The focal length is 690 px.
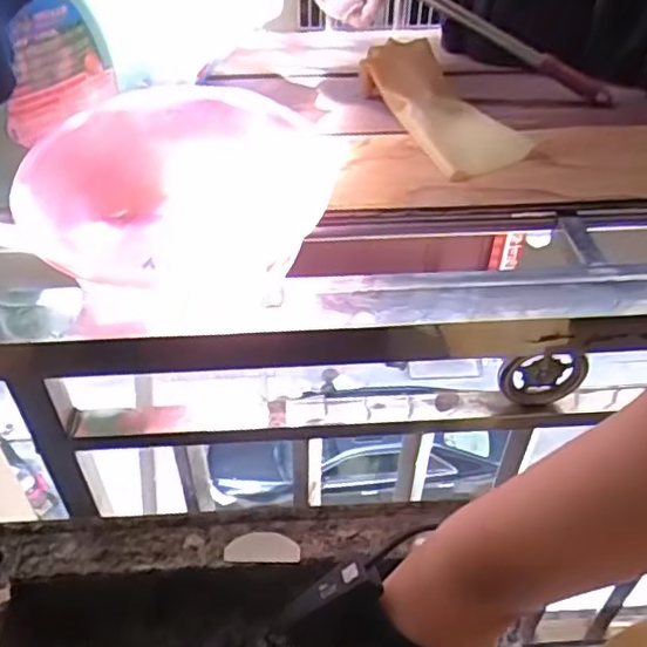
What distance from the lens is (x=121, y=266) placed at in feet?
2.258

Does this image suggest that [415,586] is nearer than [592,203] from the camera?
Yes

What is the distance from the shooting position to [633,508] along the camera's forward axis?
1.120 feet

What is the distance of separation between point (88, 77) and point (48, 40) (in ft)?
0.216

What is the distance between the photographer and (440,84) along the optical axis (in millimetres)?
966

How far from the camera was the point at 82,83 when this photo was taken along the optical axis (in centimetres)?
73.7

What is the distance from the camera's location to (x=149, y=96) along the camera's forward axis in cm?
75.4

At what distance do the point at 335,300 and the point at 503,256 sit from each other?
227 millimetres

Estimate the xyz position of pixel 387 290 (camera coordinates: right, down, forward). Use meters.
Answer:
(0.063, -0.033, 0.673)

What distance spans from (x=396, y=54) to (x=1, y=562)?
0.785m

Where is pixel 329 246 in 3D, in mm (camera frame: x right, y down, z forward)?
(7, -84, 756)

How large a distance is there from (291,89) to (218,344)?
46.0 cm

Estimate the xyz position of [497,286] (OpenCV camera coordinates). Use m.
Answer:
(0.172, -0.036, 0.677)

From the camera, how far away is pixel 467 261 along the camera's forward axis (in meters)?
0.790

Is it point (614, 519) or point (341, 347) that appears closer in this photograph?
point (614, 519)

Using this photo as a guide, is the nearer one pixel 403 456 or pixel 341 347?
pixel 341 347

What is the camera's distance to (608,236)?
0.771 m

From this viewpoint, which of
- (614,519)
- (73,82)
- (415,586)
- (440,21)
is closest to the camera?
(614,519)

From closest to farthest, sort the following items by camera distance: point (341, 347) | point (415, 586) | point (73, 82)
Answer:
point (415, 586)
point (341, 347)
point (73, 82)

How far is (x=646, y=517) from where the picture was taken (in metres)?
0.338

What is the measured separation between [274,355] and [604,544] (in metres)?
0.348

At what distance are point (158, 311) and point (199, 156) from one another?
31.9 cm

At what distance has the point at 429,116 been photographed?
88.7cm
